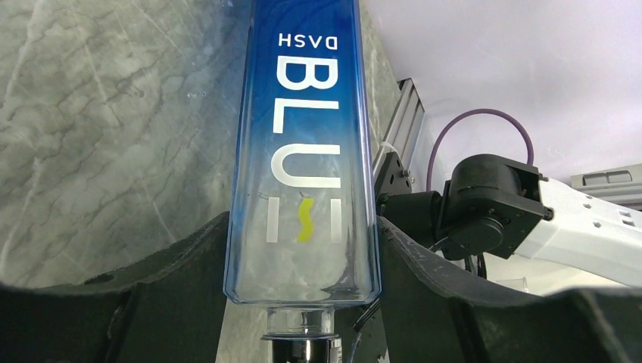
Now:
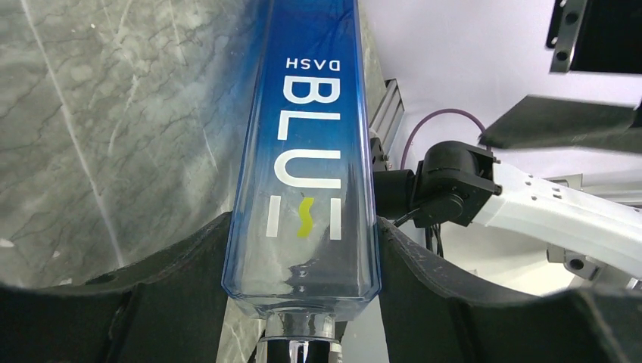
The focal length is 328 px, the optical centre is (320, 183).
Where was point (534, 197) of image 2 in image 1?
[597, 224]
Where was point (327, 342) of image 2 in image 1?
moved
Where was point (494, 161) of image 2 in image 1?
[541, 178]
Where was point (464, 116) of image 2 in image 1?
[498, 117]
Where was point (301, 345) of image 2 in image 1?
moved
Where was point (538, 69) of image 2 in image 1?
[584, 50]
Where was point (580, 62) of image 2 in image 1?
moved
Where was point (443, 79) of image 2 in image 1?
[467, 72]
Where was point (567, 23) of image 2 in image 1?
moved
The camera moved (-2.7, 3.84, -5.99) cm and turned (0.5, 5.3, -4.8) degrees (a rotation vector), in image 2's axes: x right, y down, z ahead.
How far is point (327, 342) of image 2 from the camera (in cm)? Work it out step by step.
Same point in image 1: it moved, so can't triangulate
Estimated depth: about 12.1 cm
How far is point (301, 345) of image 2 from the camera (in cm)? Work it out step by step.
Same point in image 1: it moved, so can't triangulate
Estimated depth: about 11.9 cm
